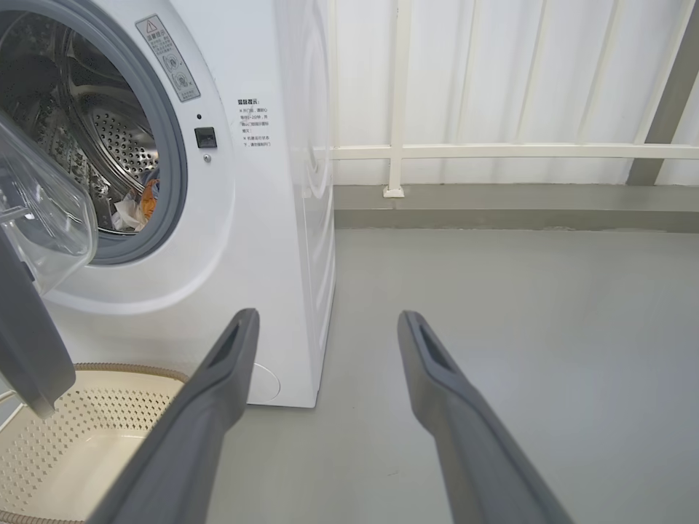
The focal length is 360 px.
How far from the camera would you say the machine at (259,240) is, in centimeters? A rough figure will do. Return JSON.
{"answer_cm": 42}
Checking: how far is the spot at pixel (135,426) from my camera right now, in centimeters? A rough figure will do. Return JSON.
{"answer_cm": 55}
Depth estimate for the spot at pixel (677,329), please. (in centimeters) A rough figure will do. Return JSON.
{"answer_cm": 78}
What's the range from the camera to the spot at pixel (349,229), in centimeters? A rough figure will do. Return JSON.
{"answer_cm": 118}
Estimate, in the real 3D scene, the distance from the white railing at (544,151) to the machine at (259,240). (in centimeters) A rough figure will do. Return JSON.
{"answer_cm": 105}
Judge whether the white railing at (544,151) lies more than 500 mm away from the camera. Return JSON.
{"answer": true}
